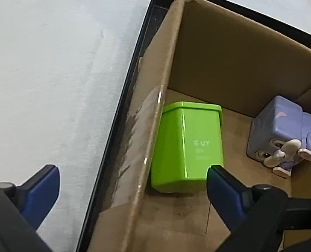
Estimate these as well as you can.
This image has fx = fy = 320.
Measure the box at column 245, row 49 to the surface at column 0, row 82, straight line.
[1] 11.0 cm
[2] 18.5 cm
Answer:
2
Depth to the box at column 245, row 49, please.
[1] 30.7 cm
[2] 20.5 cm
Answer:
2
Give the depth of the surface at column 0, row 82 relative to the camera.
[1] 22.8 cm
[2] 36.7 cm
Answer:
1
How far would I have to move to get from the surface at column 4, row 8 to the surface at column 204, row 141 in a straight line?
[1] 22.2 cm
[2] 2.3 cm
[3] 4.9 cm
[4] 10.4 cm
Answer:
1
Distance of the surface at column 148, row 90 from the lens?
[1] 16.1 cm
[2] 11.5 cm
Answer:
1
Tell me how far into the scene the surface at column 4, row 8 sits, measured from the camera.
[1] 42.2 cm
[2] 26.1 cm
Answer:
2
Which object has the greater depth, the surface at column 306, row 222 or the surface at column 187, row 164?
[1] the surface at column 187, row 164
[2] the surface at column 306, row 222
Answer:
1
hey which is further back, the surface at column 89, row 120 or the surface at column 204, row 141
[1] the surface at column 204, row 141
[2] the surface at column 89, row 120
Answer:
2
